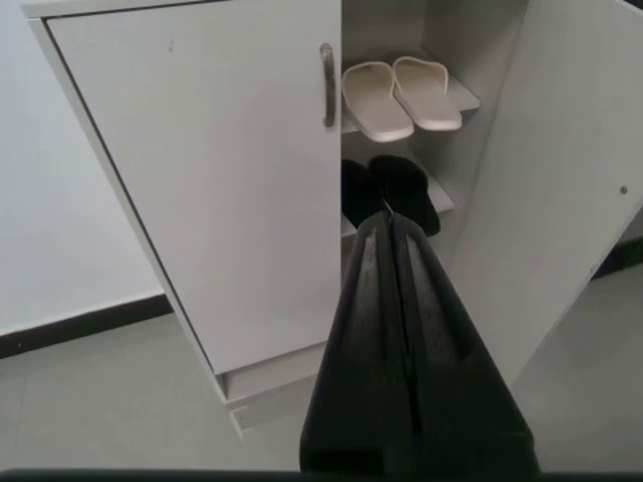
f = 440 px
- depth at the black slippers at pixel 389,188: 87.3 centimetres
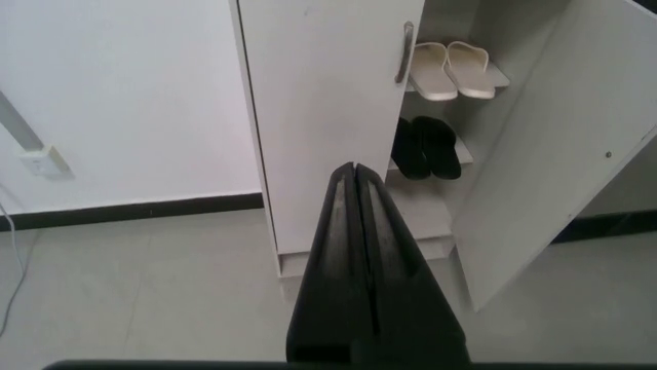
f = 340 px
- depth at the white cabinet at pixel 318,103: 59.1 centimetres
